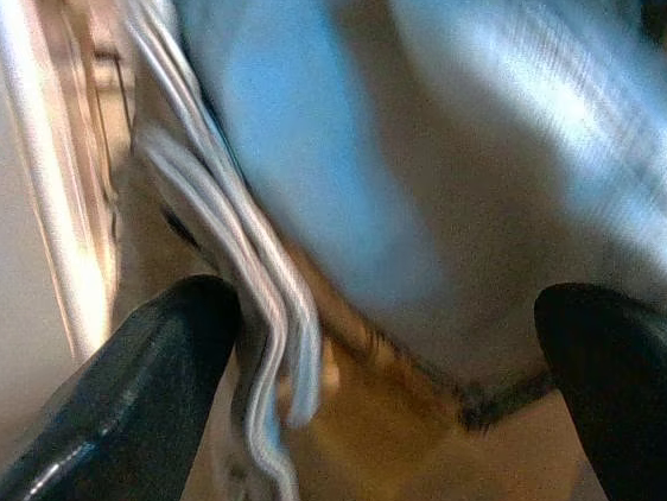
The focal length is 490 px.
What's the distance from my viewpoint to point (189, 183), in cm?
About 8.8 centimetres.
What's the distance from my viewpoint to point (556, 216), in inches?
About 3.5 inches from the camera.
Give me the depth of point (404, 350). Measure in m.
The camera is 0.117 metres from point (404, 350).
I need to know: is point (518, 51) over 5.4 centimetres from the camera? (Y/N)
Y
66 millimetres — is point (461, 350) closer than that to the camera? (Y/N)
N
